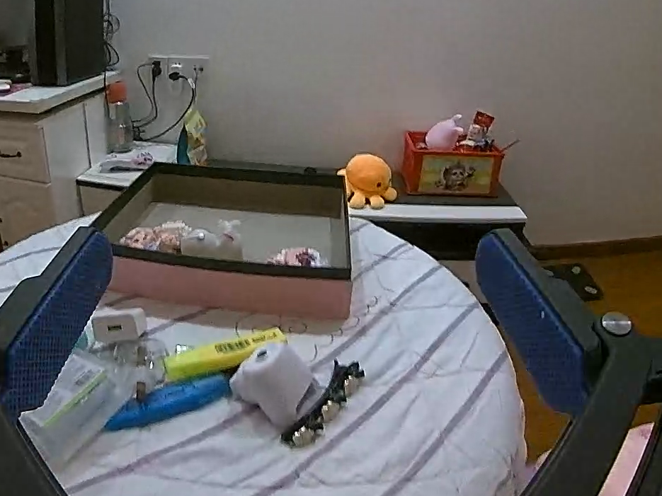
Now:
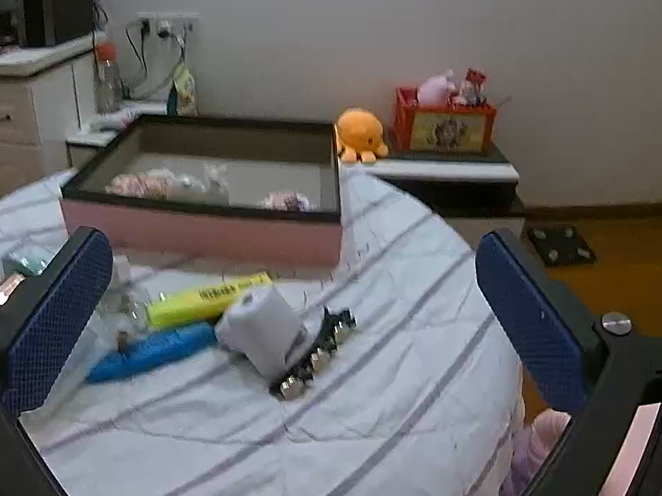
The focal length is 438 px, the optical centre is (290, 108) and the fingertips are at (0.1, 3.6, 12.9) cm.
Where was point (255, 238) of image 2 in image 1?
[268, 292]
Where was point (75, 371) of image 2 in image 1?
[94, 419]
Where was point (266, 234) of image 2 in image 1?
[278, 288]
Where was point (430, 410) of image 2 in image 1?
[434, 458]
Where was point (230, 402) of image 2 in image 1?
[244, 450]
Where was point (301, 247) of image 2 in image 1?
[312, 301]
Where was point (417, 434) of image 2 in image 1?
[421, 480]
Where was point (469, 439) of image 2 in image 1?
[470, 483]
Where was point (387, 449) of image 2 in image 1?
[392, 494]
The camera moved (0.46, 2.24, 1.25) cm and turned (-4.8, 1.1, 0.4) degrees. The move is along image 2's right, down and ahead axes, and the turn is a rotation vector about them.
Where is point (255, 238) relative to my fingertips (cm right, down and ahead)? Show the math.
In image 1: (268, 292)
Lens distortion: too large to triangulate
Depth ≈ 38.1 cm
Right of the camera ≈ -3.1 cm
Down from the camera ≈ 11.7 cm
Offset = (right, down, depth) - fingertips = (-3.1, 11.7, 38.1) - (0.1, 3.6, 12.9) = (-3.2, 8.1, 25.2) cm
Is that point where the fingertips would close? no
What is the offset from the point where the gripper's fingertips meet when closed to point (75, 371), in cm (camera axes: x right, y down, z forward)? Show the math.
In image 1: (94, 419)
Lens distortion: too large to triangulate
Depth ≈ 22.7 cm
Right of the camera ≈ -14.3 cm
Down from the camera ≈ 17.6 cm
Offset = (right, down, depth) - fingertips = (-14.3, 17.6, 22.7) - (0.1, 3.6, 12.9) = (-14.4, 14.0, 9.8) cm
Is that point where the fingertips would close? no
